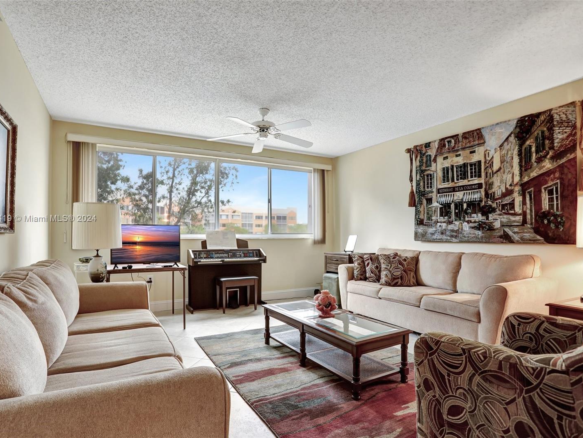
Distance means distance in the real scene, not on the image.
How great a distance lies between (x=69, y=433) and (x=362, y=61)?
9.73 feet

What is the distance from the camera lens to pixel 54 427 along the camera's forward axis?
97cm

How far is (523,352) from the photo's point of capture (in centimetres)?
172

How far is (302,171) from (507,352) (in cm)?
545

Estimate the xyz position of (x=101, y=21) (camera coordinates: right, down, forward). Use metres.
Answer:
(-1.28, -1.33, 2.36)

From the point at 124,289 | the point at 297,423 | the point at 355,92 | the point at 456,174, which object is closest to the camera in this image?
the point at 297,423

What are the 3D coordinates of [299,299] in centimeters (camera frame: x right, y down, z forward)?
(14, 141, 609)

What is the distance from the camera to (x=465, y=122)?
4.29 metres

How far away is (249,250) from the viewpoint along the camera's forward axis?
5281mm

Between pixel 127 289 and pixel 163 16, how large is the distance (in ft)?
7.00

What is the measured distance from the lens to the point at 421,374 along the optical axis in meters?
1.41

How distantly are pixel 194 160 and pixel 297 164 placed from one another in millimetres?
1782

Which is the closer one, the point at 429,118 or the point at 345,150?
the point at 429,118

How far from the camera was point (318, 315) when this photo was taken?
10.1 feet

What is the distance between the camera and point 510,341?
1.76 meters

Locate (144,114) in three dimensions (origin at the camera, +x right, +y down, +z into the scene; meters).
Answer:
(-1.77, -1.26, 4.20)

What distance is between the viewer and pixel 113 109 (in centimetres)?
404

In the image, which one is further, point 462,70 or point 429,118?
point 429,118

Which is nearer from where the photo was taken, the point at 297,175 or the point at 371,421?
the point at 371,421

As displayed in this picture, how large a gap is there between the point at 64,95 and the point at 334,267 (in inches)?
164

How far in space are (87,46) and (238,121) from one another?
1373 millimetres

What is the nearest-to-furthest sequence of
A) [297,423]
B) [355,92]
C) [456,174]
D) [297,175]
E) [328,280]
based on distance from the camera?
1. [297,423]
2. [355,92]
3. [456,174]
4. [328,280]
5. [297,175]

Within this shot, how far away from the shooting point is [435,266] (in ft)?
13.5
